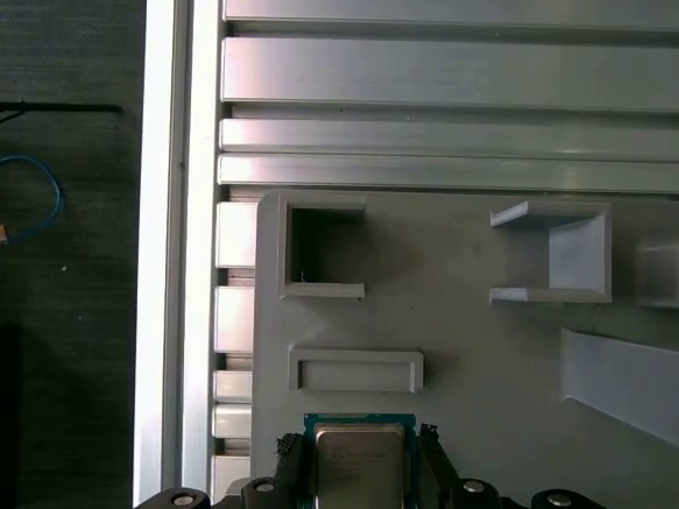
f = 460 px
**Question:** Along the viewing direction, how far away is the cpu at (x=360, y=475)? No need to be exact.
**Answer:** 6 inches

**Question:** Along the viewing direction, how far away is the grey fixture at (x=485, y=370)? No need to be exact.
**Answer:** 8 inches

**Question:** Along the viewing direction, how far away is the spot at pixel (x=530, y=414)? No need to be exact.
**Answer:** 8 inches

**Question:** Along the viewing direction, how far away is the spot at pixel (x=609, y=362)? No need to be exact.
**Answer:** 7 inches

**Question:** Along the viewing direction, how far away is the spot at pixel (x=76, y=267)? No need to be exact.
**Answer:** 42 inches

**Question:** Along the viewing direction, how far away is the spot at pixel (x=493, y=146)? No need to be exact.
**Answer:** 9 inches

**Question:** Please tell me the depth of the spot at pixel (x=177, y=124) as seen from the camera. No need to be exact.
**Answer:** 9 inches

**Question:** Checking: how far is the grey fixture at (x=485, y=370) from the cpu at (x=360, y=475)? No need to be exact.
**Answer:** 3 inches

